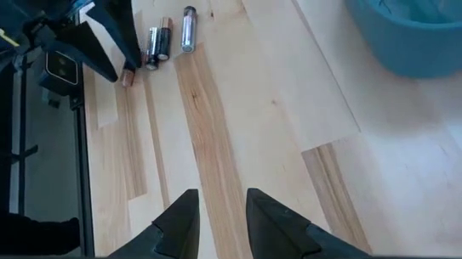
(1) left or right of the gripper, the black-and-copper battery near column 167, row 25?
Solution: left
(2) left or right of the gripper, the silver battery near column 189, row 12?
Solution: left
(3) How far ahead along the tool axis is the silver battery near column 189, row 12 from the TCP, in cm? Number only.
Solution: 24.3
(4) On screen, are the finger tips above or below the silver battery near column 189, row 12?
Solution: below
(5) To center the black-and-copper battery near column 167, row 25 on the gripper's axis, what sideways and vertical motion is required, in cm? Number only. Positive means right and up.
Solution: (-4.2, 8.5)
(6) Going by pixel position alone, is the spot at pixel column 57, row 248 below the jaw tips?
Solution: yes
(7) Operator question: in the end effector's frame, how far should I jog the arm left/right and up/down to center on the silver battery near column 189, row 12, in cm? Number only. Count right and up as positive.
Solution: (-1.6, 9.7)
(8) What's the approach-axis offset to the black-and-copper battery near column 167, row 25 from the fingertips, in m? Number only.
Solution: 0.258
